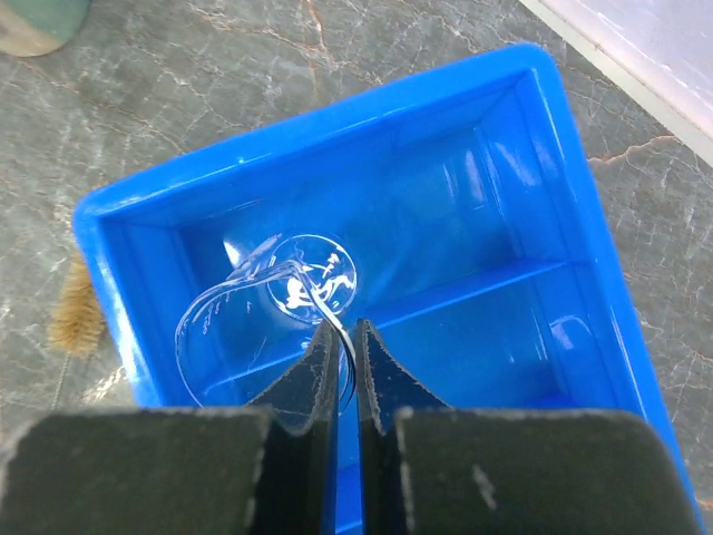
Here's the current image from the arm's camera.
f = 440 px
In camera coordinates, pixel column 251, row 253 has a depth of 0.249 metres.
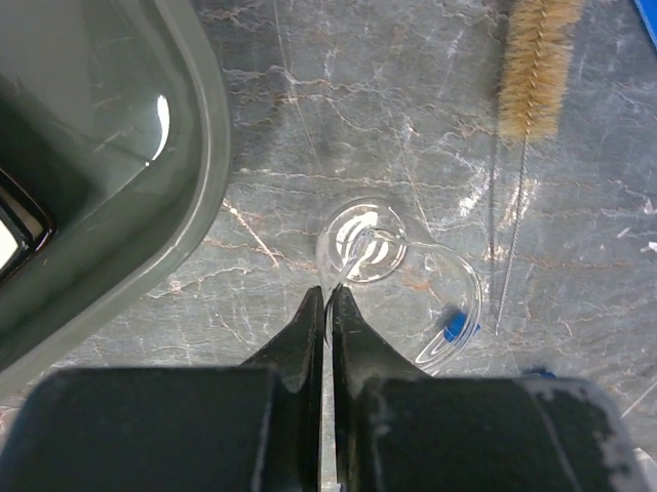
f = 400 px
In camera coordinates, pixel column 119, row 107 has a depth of 0.166 metres.
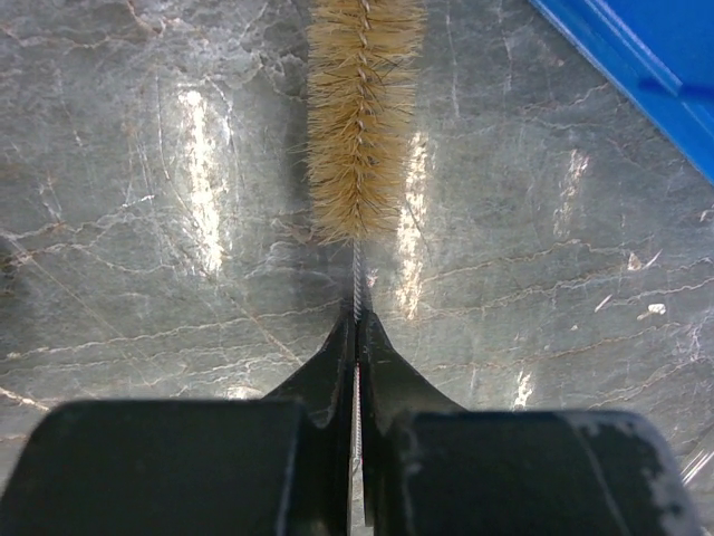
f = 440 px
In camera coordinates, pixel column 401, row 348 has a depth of 0.160 metres.
